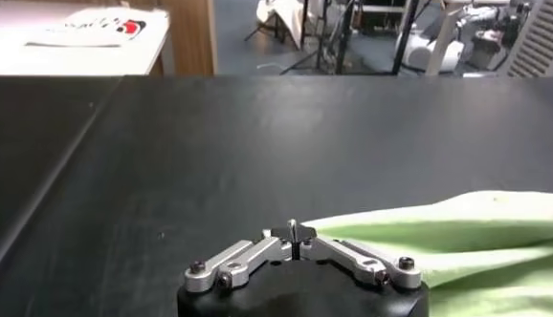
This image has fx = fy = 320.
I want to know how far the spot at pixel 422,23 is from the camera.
3234 mm.
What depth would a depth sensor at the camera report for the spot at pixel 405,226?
266 mm.
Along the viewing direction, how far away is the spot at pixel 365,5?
3642 mm.
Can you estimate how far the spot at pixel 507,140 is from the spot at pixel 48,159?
634 mm.
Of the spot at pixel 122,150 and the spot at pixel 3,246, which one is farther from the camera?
The spot at pixel 122,150.
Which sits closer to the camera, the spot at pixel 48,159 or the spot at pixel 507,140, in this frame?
The spot at pixel 48,159.
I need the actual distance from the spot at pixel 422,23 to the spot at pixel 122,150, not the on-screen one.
3598 mm.
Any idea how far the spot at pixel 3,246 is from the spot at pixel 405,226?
352 mm.
